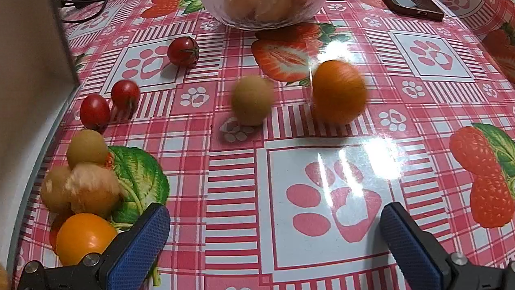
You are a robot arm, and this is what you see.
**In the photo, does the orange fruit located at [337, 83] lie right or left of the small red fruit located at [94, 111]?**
Right

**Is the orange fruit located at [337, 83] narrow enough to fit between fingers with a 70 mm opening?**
Yes

